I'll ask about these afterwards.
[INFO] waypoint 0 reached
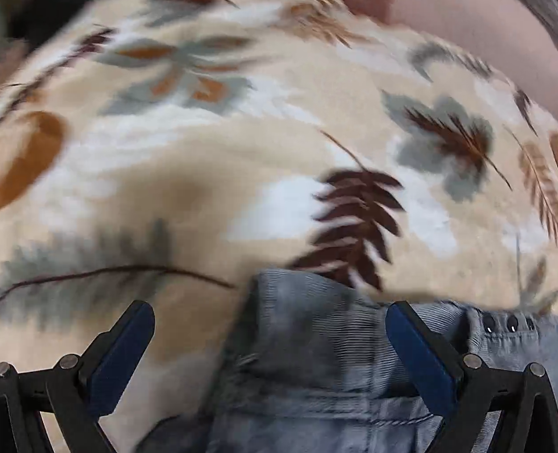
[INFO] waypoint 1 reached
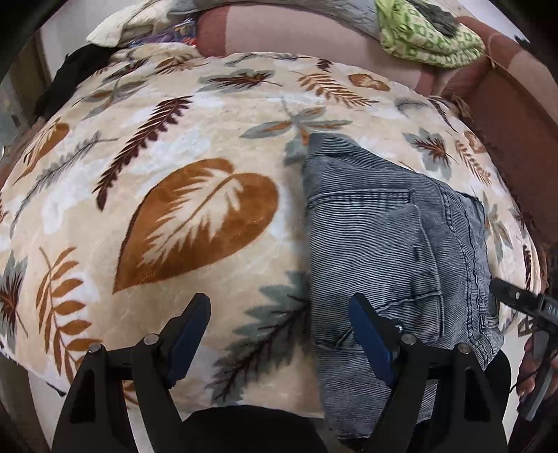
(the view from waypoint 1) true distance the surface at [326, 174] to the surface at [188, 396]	20.1 centimetres
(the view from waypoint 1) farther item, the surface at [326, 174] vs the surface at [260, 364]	the surface at [326, 174]
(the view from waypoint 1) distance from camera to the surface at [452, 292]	11.2 centimetres
